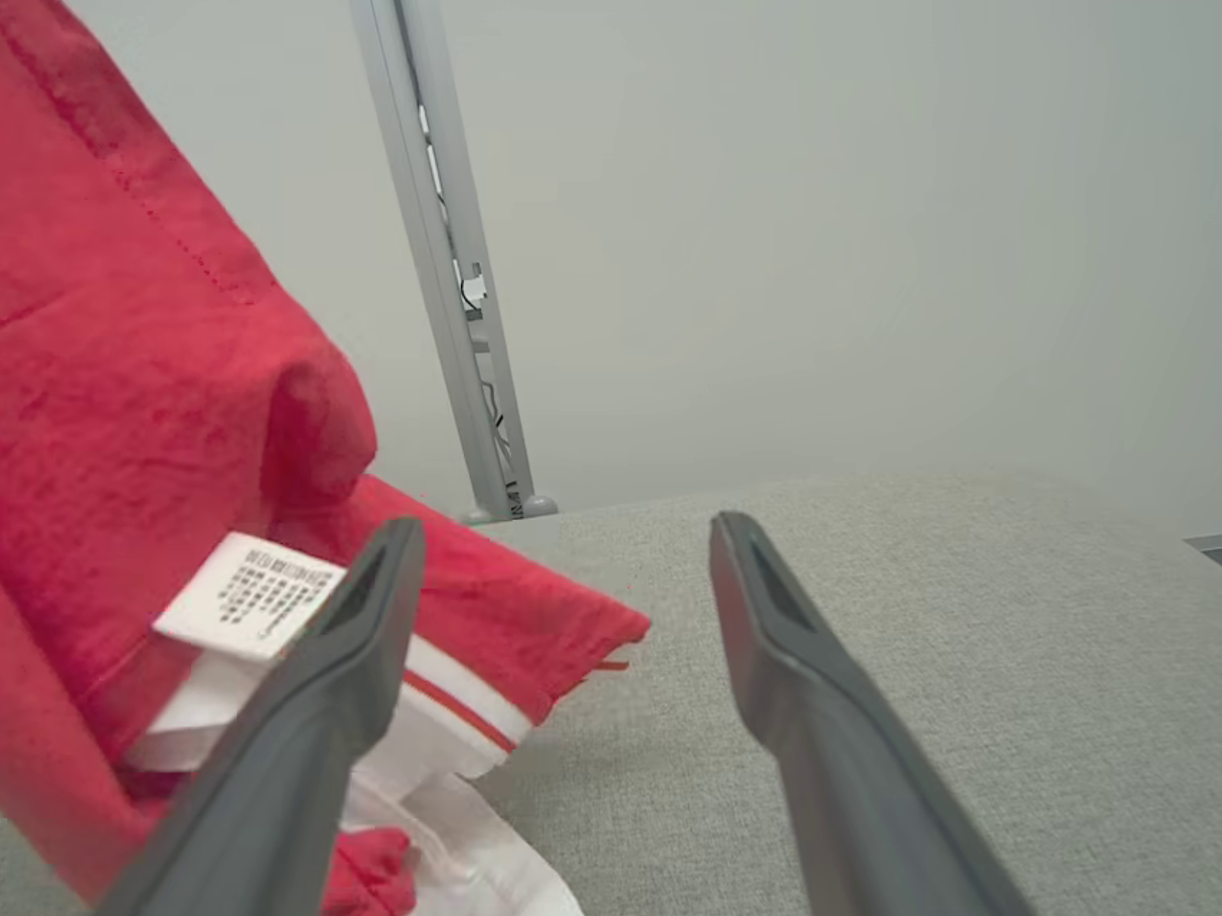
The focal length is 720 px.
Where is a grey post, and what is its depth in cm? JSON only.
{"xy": [437, 217], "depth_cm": 69.1}
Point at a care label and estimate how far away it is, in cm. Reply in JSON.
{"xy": [252, 595], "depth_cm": 15.9}
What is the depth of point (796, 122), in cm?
65.7
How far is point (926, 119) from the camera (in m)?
0.653
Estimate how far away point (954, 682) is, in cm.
28.8
